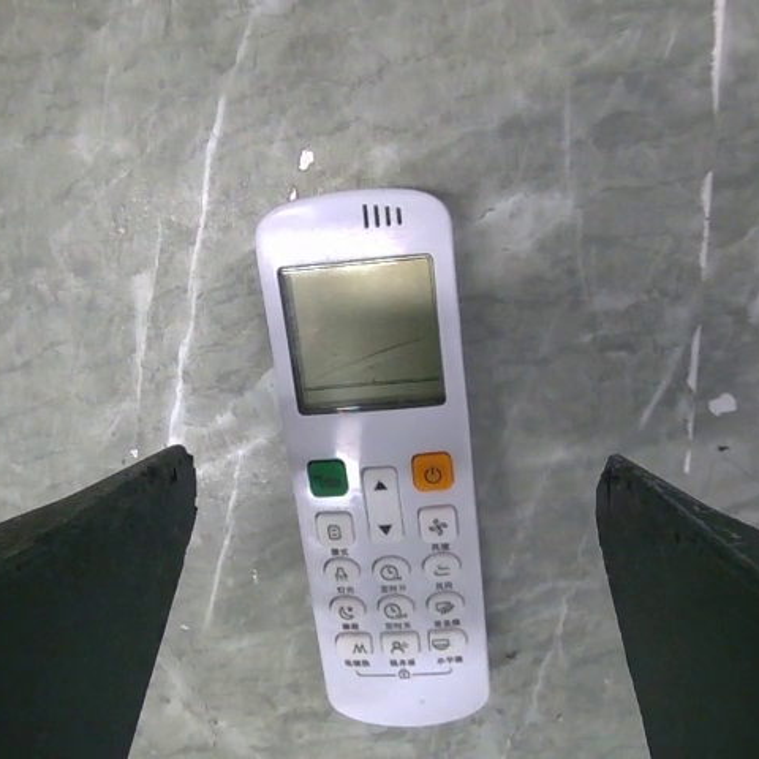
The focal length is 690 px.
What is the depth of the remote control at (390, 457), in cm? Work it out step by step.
True span: about 4.5 cm
Edges: (290, 469), (471, 449)
Span in pixels = sqrt((471 - 290)^2 + (469 - 449)^2) = 182 px
Depth = focal length * true span / span in pixels = 690 * 4.5 / 182 = 17.1 cm
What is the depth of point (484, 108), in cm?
16.7
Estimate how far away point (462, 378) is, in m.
0.163
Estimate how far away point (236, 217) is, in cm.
17.5
